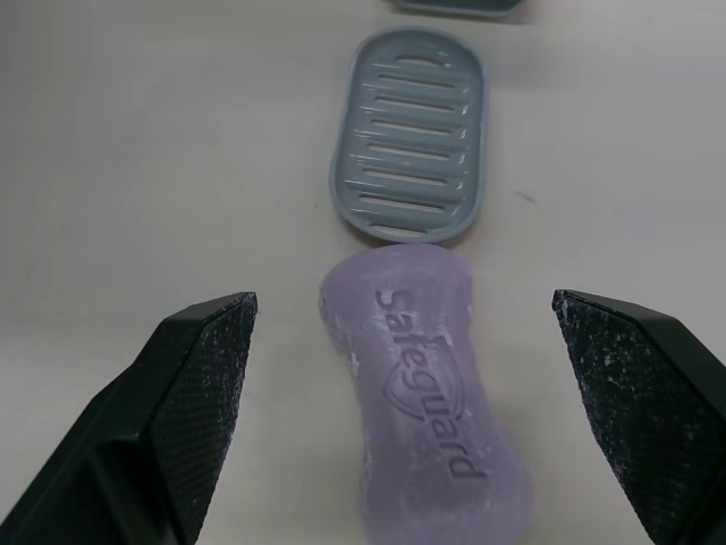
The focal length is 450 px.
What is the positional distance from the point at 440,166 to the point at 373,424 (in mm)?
98

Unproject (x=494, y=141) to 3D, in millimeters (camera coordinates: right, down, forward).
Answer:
(51, -52, 175)

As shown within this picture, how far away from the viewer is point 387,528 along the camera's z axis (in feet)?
0.369

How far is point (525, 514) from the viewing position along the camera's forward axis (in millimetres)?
111

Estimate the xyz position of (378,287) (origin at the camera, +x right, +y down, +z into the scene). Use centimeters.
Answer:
(0.4, 0.5, 12.9)

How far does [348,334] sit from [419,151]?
0.265 feet

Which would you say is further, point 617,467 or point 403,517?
point 403,517

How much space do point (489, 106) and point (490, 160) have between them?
1.01 inches

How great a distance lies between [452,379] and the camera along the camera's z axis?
4.75 inches

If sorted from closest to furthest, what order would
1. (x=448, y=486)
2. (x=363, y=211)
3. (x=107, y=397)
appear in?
1. (x=107, y=397)
2. (x=448, y=486)
3. (x=363, y=211)

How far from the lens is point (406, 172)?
0.166 meters

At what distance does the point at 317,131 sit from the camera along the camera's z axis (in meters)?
0.173

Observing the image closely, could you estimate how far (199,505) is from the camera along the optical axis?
0.070m

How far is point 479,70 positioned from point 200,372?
0.168 meters

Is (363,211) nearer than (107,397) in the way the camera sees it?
No

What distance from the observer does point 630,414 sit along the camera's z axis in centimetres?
7.5

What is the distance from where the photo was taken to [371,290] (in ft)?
0.425

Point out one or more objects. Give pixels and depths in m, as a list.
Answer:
- soap (425, 376): 0.120 m
